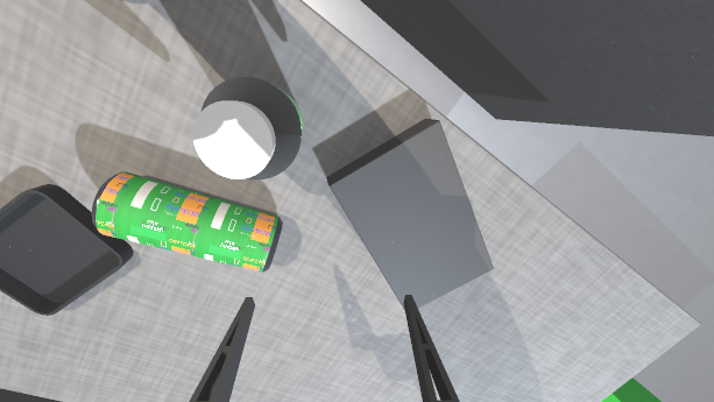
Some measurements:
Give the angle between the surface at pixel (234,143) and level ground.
0 degrees
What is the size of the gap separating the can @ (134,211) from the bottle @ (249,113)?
2 in
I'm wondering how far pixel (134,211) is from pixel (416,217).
9 in
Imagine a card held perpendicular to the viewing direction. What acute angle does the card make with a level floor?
22 degrees
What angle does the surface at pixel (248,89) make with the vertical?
25 degrees
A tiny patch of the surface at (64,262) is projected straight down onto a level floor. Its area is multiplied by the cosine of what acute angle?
0 degrees
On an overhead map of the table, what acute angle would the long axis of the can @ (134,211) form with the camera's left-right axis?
22 degrees
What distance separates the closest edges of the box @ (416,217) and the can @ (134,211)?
2 in
